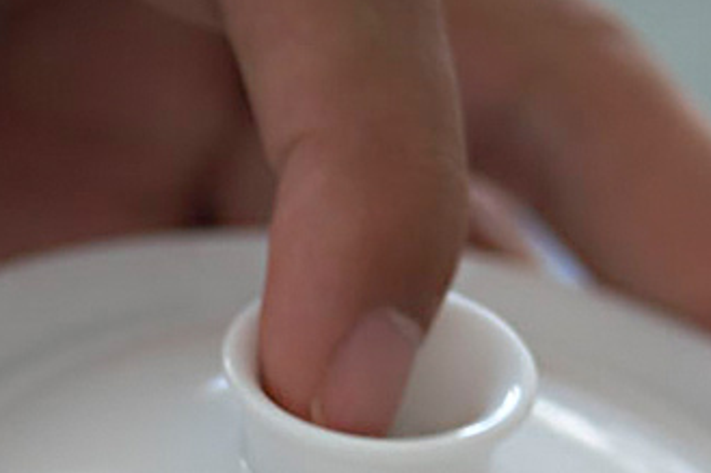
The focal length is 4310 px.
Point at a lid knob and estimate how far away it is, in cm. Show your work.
Pixel: (422, 433)
Opposite edges: (245, 461), (537, 387)
Size in pixels = √((537 - 245)² + (461 - 387)²) = 301 px
True size ≈ 2.5 cm
Distance = focal length · true size / size in pixels = 4310 · 2.5 / 301 = 35.8 cm
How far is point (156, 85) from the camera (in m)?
0.48
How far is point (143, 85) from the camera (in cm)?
48.4
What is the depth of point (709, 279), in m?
0.45
